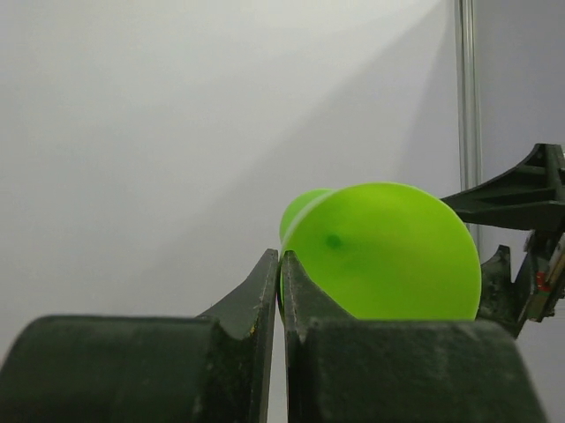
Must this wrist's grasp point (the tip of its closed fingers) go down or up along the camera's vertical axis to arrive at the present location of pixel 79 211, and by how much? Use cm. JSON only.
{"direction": "up", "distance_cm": 2.6}

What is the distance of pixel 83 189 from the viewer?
462mm

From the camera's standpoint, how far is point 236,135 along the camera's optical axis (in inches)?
21.72

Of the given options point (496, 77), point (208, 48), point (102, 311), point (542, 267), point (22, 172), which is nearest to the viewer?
point (542, 267)

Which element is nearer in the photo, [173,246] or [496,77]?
[173,246]

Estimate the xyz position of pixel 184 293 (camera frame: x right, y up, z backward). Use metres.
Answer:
(-0.152, -0.117, -0.523)

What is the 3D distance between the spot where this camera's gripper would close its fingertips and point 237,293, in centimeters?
5.4

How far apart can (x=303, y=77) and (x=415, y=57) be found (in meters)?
0.27

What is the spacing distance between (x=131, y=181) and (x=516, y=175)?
1.499ft

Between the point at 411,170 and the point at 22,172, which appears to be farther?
the point at 411,170

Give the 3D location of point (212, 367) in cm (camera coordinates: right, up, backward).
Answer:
(-0.8, -1.6, -3.7)

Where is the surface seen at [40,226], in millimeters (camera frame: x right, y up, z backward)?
(-319, -13, -443)

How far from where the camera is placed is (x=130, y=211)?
0.49 meters

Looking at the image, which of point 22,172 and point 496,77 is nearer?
point 22,172

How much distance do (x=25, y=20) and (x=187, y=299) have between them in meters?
0.43

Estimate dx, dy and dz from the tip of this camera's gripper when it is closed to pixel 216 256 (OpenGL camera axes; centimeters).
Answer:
(-10.3, -4.5, -39.2)

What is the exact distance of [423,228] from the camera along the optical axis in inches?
5.73

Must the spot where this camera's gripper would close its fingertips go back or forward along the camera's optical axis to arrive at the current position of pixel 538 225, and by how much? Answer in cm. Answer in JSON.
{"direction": "forward", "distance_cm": 6.8}

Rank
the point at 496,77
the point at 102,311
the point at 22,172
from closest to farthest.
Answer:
the point at 22,172, the point at 102,311, the point at 496,77

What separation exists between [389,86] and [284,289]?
674 millimetres

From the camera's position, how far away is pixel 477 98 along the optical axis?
756 millimetres

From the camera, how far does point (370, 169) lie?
660 mm

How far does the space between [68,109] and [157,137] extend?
117 millimetres

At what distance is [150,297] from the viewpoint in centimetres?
50.2

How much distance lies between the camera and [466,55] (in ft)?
2.47

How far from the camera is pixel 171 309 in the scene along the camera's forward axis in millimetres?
516

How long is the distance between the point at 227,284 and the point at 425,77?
0.58 metres
